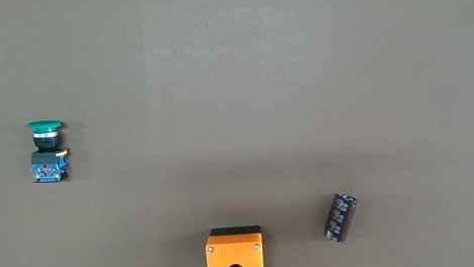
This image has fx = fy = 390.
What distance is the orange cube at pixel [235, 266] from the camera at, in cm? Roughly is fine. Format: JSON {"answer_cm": 52}
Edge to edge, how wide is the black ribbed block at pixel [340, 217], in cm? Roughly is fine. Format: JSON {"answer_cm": 3}
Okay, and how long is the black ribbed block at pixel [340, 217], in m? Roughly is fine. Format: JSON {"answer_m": 0.07}
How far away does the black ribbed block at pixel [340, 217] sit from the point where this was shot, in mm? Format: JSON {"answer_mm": 539}
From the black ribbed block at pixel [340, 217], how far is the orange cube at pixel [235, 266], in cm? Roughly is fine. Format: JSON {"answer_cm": 16}
